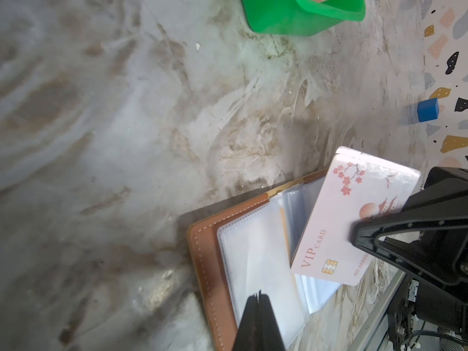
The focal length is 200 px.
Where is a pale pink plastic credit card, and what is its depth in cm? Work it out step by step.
Location: (333, 221)
Opposite edges: (331, 280), (380, 158)
Size in pixels = sqrt((380 - 331)^2 + (280 - 158)^2) = 131 px
Actual size: about 9.0 cm
Depth = focal length * actual size / size in pixels = 200 * 9.0 / 131 = 13.7 cm
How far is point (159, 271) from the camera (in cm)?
9.7
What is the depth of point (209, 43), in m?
0.114
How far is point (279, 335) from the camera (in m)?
0.070
